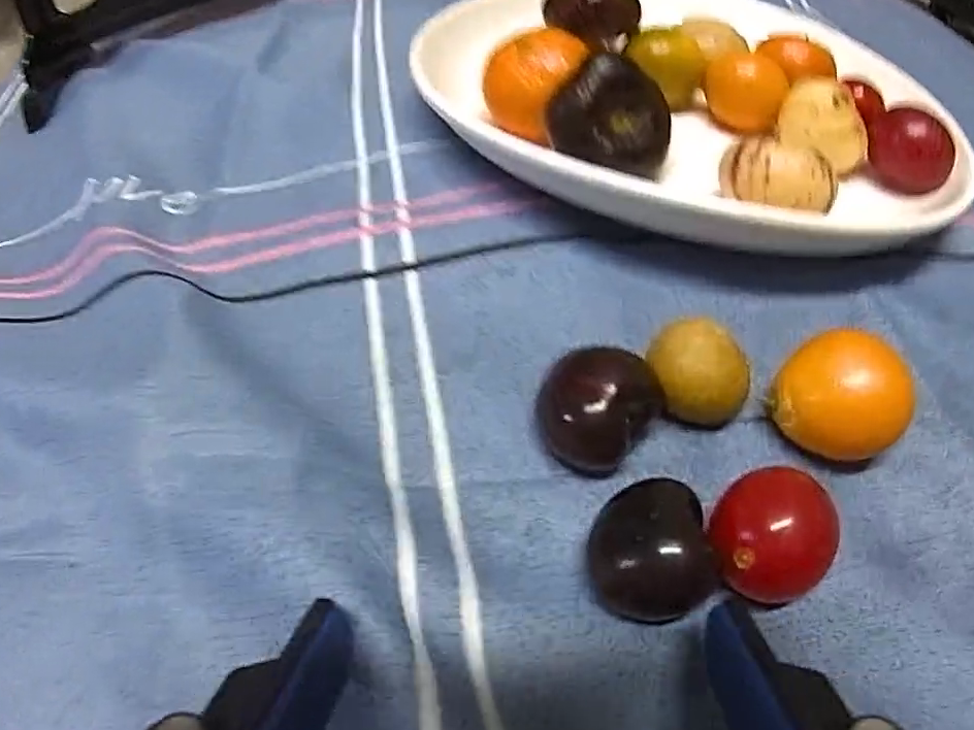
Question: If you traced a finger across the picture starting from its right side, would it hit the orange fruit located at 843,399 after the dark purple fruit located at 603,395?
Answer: no

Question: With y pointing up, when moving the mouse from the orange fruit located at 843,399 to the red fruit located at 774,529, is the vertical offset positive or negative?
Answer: negative

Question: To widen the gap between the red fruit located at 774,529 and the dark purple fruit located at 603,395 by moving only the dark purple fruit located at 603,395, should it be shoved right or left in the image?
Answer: left

